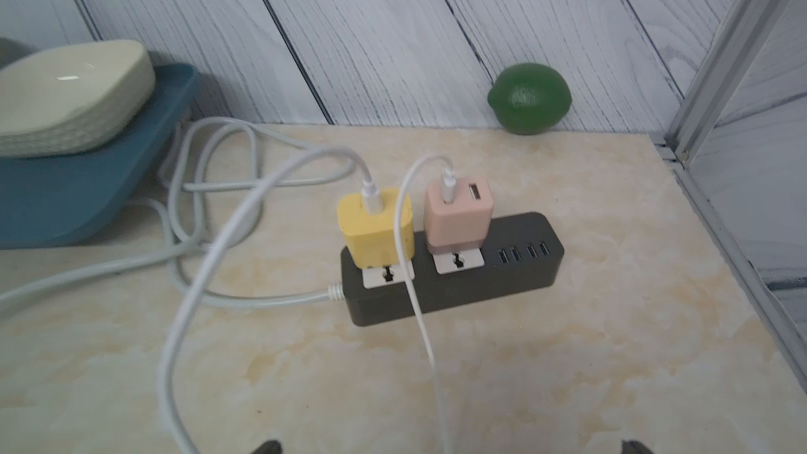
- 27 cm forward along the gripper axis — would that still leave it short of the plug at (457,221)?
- no
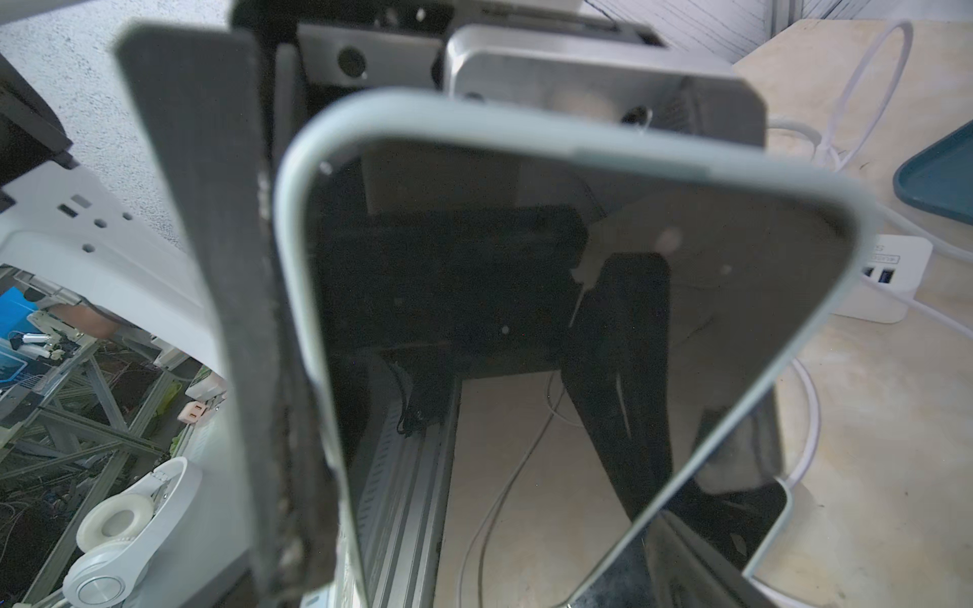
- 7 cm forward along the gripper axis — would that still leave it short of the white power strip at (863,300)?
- yes
